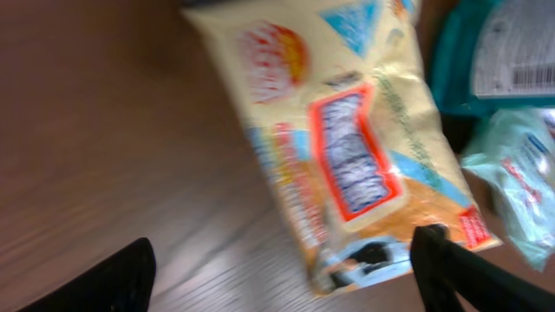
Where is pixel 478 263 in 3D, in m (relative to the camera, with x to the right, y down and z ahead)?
(0.051, 0.027, 0.069)

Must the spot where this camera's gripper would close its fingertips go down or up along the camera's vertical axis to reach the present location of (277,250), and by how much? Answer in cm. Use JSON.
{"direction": "down", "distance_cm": 3.8}

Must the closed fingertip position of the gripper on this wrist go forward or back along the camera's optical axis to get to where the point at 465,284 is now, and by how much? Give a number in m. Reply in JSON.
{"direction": "back", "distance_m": 0.023}

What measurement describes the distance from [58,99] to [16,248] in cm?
10.0

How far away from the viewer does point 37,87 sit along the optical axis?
0.165 meters

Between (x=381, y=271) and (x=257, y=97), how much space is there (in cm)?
14.0

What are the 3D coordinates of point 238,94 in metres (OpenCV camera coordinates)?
(-0.020, -0.033, 0.155)

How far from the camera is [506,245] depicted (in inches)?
9.85

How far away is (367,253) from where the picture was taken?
0.606 feet

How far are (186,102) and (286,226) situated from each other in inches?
4.47

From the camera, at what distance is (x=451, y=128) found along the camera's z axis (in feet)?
0.682

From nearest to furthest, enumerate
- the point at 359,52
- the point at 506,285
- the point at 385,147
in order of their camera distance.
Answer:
the point at 506,285 < the point at 359,52 < the point at 385,147

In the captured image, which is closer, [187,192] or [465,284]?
[465,284]

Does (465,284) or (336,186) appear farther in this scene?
(336,186)

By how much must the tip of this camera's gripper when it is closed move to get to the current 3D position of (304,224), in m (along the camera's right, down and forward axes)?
(0.019, 0.008, 0.079)

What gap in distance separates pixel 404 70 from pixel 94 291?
0.630 ft

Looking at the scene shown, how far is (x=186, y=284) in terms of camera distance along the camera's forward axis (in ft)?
0.671

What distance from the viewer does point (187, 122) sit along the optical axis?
184 millimetres

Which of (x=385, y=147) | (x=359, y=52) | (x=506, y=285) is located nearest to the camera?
(x=506, y=285)

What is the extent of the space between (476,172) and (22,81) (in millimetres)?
300

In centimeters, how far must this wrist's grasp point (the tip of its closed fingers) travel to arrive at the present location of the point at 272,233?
11.7

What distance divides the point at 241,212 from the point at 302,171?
0.198 feet

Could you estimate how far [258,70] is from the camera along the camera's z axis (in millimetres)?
147

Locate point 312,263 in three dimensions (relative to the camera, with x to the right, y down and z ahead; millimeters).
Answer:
(25, 71, 185)

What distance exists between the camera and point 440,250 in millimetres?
81

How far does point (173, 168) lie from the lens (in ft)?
0.616

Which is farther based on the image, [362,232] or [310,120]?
[362,232]
